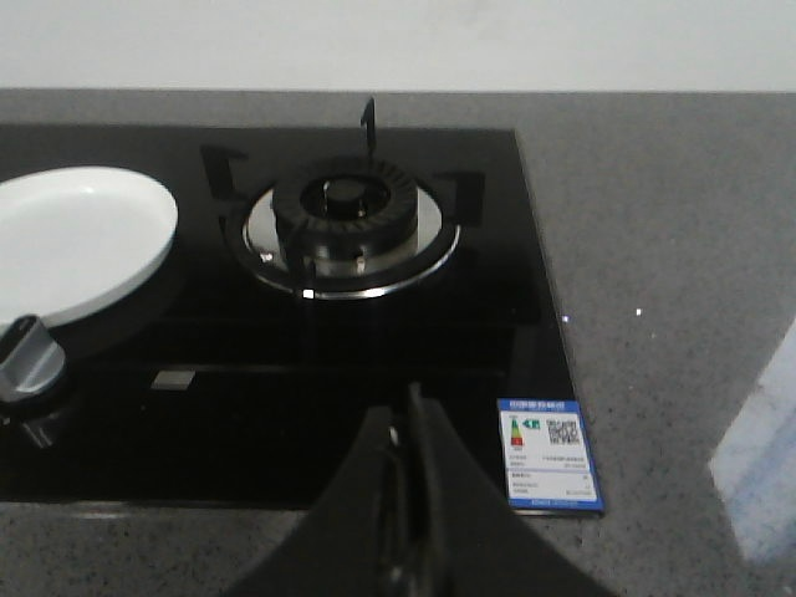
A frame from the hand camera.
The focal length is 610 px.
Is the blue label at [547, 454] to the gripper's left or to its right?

With respect to the fingers, the blue label at [547, 454] is located on the right.

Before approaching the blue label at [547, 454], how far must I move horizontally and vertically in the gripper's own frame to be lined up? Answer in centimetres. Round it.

To line the gripper up with the blue label at [547, 454] in its own frame, it should move 8 cm to the right and 13 cm down.

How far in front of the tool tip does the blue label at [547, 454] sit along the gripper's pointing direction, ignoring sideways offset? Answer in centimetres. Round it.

The forward offset of the blue label at [547, 454] from the gripper's fingertips along the tool axis is 18 cm.

